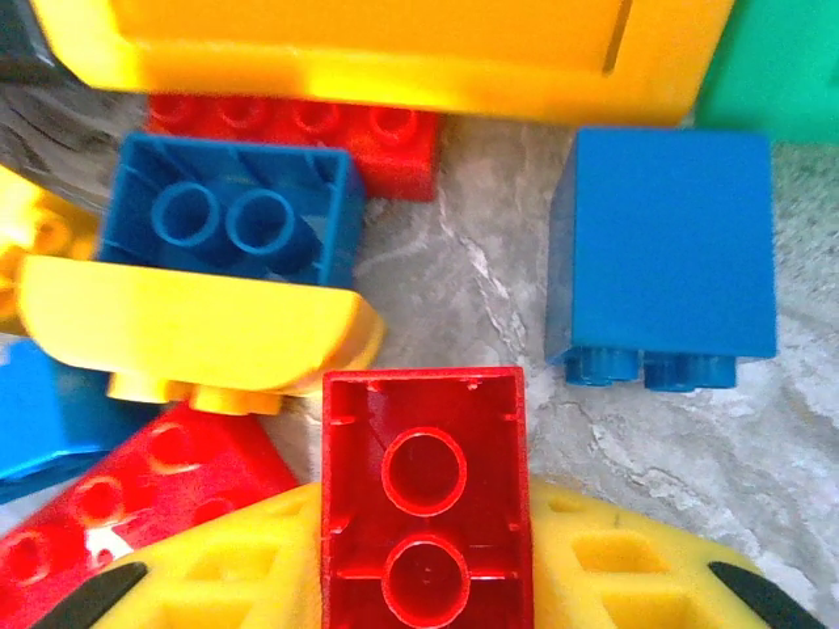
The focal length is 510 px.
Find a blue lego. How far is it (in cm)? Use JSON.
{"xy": [662, 282], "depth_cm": 8.2}
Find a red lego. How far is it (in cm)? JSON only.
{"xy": [426, 523], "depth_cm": 7.7}
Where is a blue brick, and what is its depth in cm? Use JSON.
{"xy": [59, 422], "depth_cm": 8.8}
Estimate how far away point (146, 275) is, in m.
0.090
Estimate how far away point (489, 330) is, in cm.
11.5
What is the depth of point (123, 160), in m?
0.104
